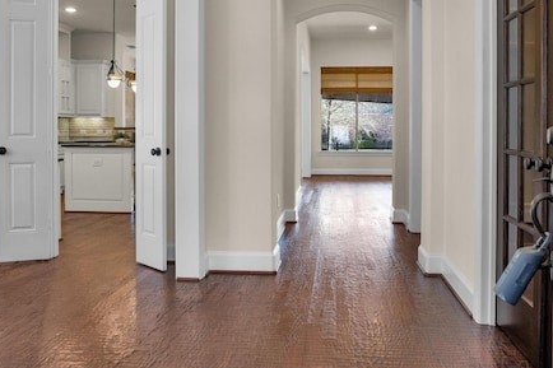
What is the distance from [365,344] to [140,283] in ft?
5.71

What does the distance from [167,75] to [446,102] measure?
2192 mm

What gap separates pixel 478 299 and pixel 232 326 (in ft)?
4.43

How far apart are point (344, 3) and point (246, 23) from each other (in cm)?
209

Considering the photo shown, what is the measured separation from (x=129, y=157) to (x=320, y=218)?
2.56 metres

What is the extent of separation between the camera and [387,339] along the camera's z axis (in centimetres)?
243

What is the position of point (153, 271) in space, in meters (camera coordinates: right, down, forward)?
(-0.93, 0.66, 3.71)

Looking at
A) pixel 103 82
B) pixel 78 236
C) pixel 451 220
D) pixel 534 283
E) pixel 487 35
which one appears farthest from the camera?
pixel 103 82

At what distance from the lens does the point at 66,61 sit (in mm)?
8607

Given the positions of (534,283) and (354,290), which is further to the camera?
(354,290)

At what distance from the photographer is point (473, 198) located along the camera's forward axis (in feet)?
8.62

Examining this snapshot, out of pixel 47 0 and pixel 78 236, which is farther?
pixel 78 236

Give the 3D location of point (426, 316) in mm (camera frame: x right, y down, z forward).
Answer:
(855, 751, 2719)

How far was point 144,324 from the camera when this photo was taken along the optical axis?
2685 millimetres

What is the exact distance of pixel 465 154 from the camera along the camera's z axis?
9.09 feet

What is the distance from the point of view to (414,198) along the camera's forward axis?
495cm

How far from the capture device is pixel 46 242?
4.09 meters

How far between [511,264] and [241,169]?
274 cm

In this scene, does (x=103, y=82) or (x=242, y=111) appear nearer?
(x=242, y=111)

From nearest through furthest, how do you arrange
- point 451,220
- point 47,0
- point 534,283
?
point 534,283, point 451,220, point 47,0

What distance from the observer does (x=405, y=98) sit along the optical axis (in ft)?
16.8

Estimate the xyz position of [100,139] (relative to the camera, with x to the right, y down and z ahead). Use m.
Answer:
(-3.36, -0.86, 9.16)

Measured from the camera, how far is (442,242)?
344cm
